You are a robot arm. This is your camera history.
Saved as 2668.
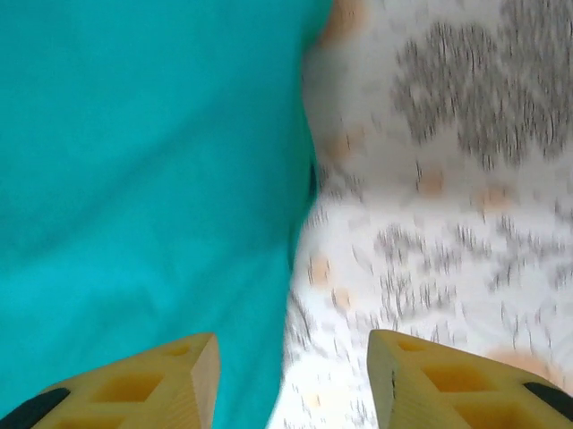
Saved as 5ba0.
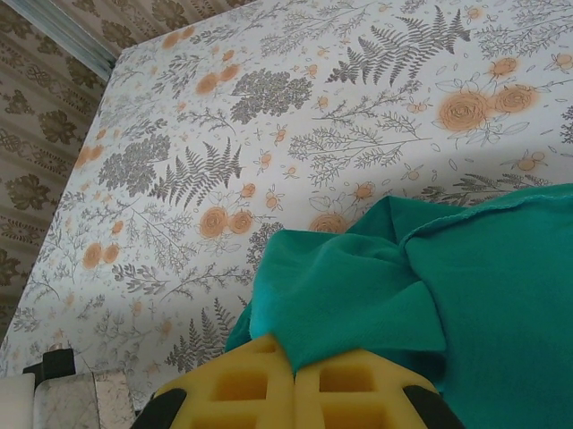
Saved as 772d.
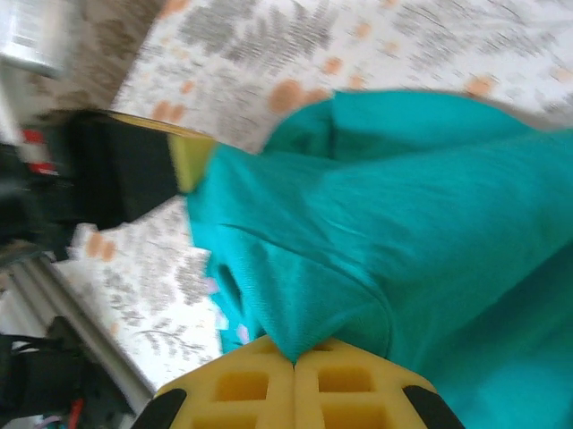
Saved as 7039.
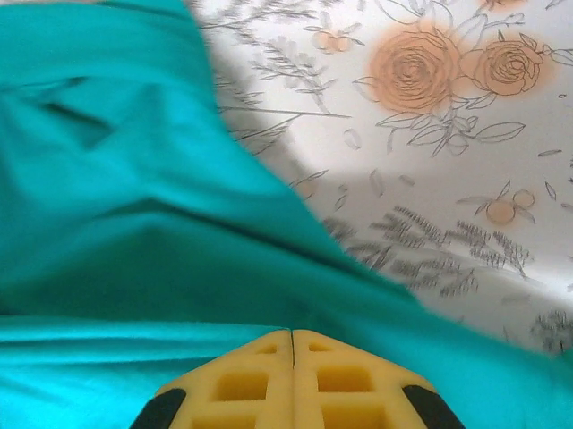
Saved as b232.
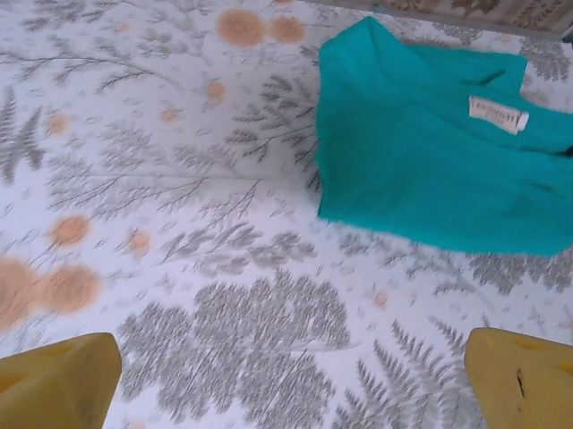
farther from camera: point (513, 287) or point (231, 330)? point (513, 287)
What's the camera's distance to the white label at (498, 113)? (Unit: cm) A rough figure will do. 24cm
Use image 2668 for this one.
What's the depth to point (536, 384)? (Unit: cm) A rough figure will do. 6cm
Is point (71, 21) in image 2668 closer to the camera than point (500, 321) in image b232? yes
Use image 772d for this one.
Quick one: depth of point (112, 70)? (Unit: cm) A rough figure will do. 63cm
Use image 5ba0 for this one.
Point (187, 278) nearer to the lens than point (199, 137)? yes
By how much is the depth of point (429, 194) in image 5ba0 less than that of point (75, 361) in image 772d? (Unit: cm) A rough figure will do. 7cm
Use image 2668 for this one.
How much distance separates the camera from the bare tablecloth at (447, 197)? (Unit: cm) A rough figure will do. 17cm
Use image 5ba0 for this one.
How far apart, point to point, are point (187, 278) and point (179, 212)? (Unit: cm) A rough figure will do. 9cm
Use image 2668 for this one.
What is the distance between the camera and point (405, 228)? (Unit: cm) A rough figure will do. 17cm
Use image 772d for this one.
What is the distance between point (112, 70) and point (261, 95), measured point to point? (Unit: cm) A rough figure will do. 40cm
